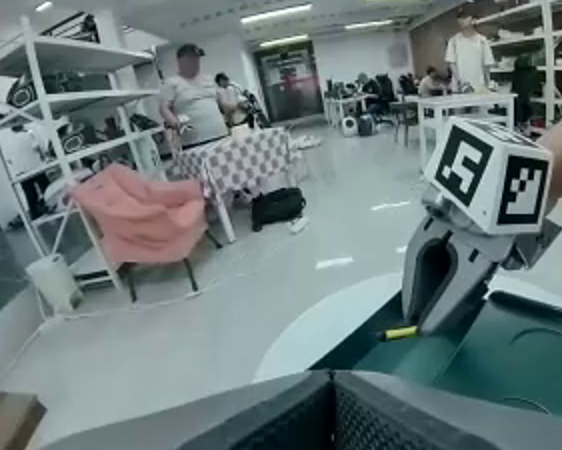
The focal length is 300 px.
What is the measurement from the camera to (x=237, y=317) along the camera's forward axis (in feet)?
8.189

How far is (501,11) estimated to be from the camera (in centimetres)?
500.1

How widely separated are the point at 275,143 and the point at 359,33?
6.445 meters

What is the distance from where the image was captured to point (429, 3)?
23.333 ft

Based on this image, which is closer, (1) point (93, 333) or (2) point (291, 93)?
(1) point (93, 333)

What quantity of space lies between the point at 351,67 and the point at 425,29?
8.990 feet

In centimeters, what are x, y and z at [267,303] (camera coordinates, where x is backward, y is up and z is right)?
(-259.4, -68.0, -13.0)

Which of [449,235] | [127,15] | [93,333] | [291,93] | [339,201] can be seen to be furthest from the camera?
[291,93]

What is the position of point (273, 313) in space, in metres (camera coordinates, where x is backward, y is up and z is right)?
(-2.444, -0.727, -0.075)

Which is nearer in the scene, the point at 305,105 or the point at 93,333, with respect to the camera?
the point at 93,333

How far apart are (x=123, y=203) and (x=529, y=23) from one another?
864.3 centimetres

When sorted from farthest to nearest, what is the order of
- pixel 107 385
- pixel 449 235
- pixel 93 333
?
pixel 93 333 → pixel 107 385 → pixel 449 235

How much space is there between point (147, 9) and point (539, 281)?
27.687 ft

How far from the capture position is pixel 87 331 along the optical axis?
270.4cm

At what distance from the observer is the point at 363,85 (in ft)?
26.260

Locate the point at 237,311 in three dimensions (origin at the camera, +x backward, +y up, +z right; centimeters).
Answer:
(-256.9, -74.2, -38.9)

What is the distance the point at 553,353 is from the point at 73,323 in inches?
148.07

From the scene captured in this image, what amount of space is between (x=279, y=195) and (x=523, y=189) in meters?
4.116

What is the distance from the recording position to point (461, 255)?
0.336 m

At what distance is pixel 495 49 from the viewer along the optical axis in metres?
5.956

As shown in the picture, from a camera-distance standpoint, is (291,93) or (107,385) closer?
(107,385)

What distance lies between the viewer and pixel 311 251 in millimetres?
3260

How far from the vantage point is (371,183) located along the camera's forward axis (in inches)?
192.74
